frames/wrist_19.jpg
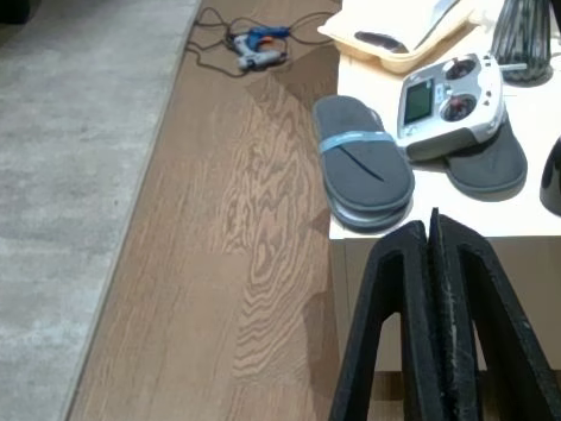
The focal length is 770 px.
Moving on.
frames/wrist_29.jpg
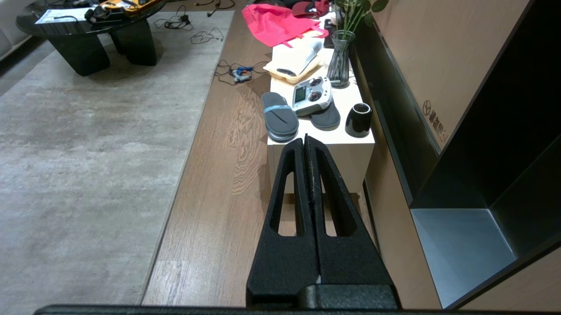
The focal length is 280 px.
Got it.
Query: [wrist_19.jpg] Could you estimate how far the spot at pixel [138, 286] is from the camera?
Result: 1.5m.
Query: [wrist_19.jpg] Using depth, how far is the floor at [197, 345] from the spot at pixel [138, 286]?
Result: 0.2m.
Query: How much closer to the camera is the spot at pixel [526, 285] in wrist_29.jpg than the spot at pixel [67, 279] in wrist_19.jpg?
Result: 1.1m.
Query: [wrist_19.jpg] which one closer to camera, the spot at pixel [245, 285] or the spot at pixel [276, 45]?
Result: The spot at pixel [245, 285].
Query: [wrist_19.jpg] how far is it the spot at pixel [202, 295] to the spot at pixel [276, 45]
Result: 0.9m.
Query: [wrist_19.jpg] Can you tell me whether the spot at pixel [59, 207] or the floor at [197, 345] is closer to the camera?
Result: The floor at [197, 345].
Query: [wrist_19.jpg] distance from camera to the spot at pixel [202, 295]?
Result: 1.5m.
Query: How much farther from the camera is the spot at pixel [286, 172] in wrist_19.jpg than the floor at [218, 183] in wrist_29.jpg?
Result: 0.3m.
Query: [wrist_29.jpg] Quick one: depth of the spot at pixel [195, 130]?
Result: 1.6m.
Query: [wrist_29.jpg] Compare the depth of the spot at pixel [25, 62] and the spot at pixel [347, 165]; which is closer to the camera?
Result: The spot at pixel [347, 165].
